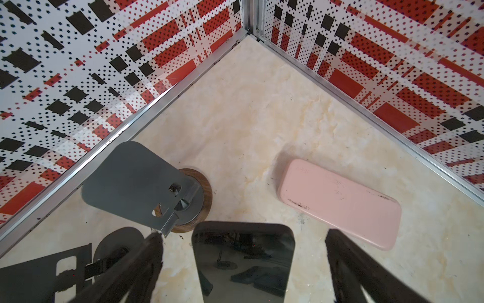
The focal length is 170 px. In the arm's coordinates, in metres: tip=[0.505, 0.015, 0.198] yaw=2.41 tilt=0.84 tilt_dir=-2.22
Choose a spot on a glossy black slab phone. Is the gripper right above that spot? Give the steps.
Glossy black slab phone: pixel (243, 262)
Spot straight below the gripper: (245, 240)
Offset right in the image ≈ -0.003 m
Offset up in the image ≈ -0.015 m
Image right, in the arm's axes = (cos(yaw), sin(yaw)) = (cos(2.41), sin(2.41)) = (-0.744, 0.668)
Image up, in the arm's axes = (-sin(yaw), cos(yaw)) = (-0.668, -0.744)
Move = offset right × image right + offset up × image up = -0.003 × (-0.744, 0.668) + (-0.015) × (-0.668, -0.744) = (0.012, 0.009) m
Goal = tip + move = (0.505, 0.015) + (0.012, 0.009) = (0.517, 0.024) m
Distance to move = √(0.012² + 0.009²) = 0.015 m
Lined up (within 0.02 m)? 0.015 < 0.02, so yes
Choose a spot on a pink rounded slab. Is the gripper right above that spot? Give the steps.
Pink rounded slab: pixel (340, 204)
Spot straight below the gripper: (245, 240)
Offset right in the image ≈ 0.123 m
Offset up in the image ≈ 0.027 m
Image right, in the arm's axes = (cos(yaw), sin(yaw)) = (cos(2.41), sin(2.41)) = (-0.744, 0.668)
Image up, in the arm's axes = (-sin(yaw), cos(yaw)) = (-0.668, -0.744)
Move = offset right × image right + offset up × image up = 0.123 × (-0.744, 0.668) + 0.027 × (-0.668, -0.744) = (-0.110, 0.062) m
Goal = tip + move = (0.505, 0.015) + (-0.110, 0.062) = (0.395, 0.077) m
Distance to move = √((-0.110)² + 0.062²) = 0.126 m
Lined up (within 0.02 m)? 0.126 ≥ 0.02, so no
